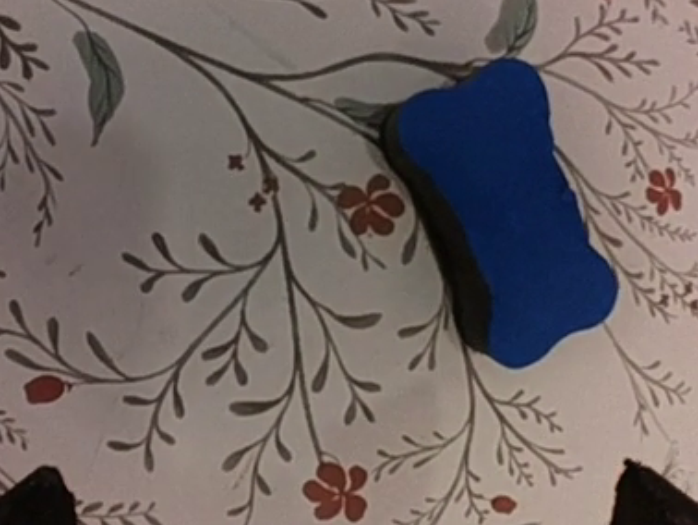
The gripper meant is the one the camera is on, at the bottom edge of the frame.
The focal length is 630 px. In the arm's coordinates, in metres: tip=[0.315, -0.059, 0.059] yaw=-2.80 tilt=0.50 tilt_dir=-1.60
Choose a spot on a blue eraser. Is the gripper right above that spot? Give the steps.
Blue eraser: at (468, 145)
Where the gripper would land: (298, 402)
Error right in the picture ≈ 0.036 m
Error up in the picture ≈ 0.063 m
Picture right, in the arm's axes = (cos(yaw), sin(yaw)) = (cos(-2.80), sin(-2.80)) = (-0.942, -0.335)
Picture up, in the arm's axes = (-sin(yaw), cos(yaw)) = (0.335, -0.942)
Move = error right × picture right + error up × picture up = 0.036 × (-0.942, -0.335) + 0.063 × (0.335, -0.942) = (-0.013, -0.071) m
Target = tip + move = (0.315, -0.059) + (-0.013, -0.071) = (0.302, -0.130) m
Distance to move = √((-0.013)² + (-0.071)²) = 0.072 m
Lined up (within 0.02 m)? 0.072 ≥ 0.02, so no
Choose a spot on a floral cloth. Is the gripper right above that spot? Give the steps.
Floral cloth: at (98, 13)
Where the gripper would land: (298, 402)
Error right in the picture ≈ -0.050 m
Error up in the picture ≈ 0.095 m
Picture right, in the arm's axes = (cos(yaw), sin(yaw)) = (cos(-2.80), sin(-2.80)) = (-0.942, -0.335)
Picture up, in the arm's axes = (-sin(yaw), cos(yaw)) = (0.335, -0.942)
Move = error right × picture right + error up × picture up = -0.050 × (-0.942, -0.335) + 0.095 × (0.335, -0.942) = (0.079, -0.073) m
Target = tip + move = (0.315, -0.059) + (0.079, -0.073) = (0.394, -0.132) m
Distance to move = √(0.079² + (-0.073)²) = 0.108 m
Lined up (within 0.02 m)? 0.108 ≥ 0.02, so no
